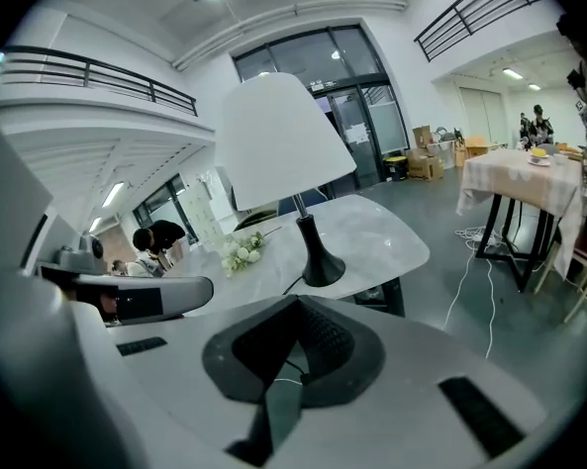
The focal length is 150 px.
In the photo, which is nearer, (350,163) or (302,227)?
(350,163)

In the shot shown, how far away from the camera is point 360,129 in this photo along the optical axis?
283.7 cm

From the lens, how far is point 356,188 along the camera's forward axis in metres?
3.410

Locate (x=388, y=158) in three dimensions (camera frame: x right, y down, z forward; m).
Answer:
(2.335, -1.830, 3.024)

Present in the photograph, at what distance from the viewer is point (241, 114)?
0.163m

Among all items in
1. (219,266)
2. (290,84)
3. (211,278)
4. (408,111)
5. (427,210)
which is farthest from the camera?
(408,111)

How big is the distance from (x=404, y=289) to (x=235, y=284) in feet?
3.649

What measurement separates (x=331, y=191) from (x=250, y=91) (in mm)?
3507

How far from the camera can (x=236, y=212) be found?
10.832 ft

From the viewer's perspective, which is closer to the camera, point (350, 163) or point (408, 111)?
point (350, 163)

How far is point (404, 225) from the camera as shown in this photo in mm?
350

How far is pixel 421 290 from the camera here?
831 millimetres

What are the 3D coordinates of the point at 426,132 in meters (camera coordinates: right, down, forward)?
(2.875, -2.164, 2.133)

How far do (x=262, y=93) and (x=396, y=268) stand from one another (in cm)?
36.1

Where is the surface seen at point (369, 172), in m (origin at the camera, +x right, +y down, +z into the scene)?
(1.869, -1.497, 3.237)

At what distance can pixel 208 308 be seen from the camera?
0.350 m

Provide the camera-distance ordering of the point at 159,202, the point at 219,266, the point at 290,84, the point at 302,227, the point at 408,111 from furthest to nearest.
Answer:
1. the point at 159,202
2. the point at 408,111
3. the point at 219,266
4. the point at 302,227
5. the point at 290,84

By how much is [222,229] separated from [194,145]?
7.335ft

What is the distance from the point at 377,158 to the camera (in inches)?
120.42

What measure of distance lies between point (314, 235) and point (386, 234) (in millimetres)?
213

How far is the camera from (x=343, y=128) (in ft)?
9.453

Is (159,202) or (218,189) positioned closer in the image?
(218,189)

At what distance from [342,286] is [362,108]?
4.100m
